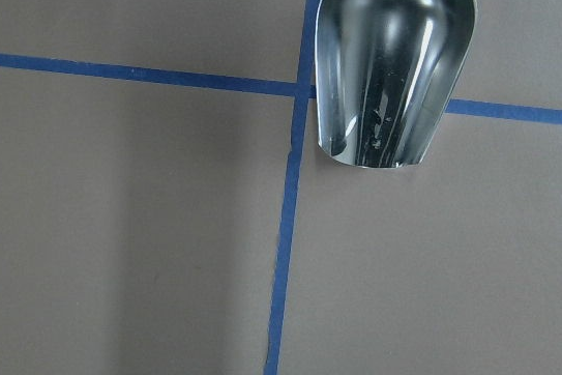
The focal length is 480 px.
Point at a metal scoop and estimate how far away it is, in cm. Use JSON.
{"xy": [396, 15], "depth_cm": 29.9}
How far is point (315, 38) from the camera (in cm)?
33.7
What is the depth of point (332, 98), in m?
0.32
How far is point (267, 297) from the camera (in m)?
0.35
